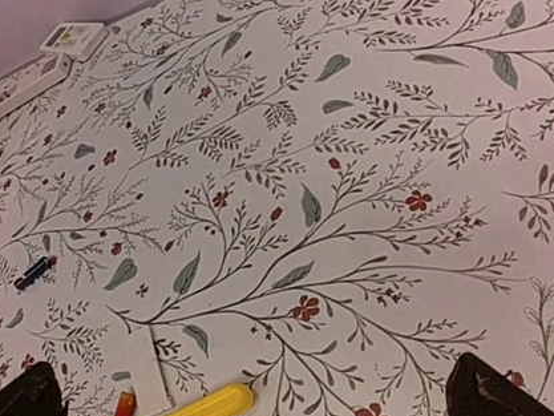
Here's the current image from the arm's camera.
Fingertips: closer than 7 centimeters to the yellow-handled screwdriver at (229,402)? no
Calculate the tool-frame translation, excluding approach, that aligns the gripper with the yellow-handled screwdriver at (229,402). left by 1.1 centimeters, then down by 12.8 centimeters
